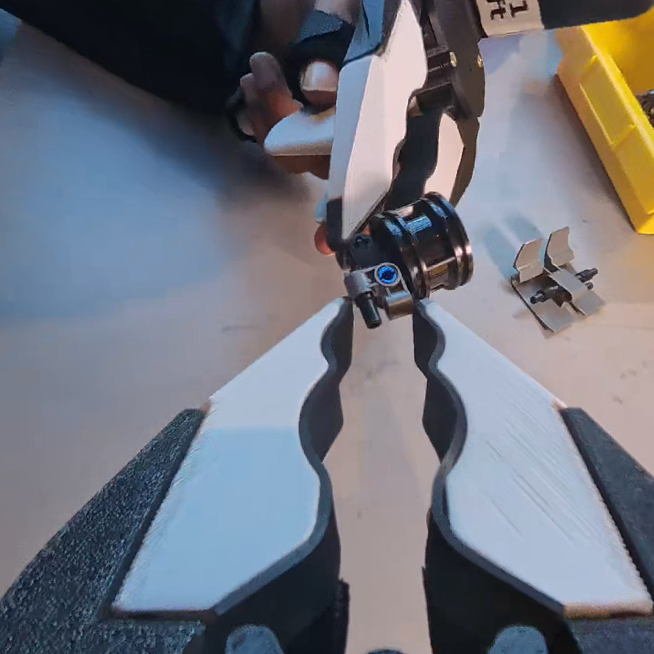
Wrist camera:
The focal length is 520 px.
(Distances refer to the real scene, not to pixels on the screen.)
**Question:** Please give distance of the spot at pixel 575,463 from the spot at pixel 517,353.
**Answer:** 21.7 centimetres.

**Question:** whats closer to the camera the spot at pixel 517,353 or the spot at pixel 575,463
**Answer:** The spot at pixel 575,463.

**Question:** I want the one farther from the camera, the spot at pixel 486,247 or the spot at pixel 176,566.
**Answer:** The spot at pixel 486,247.

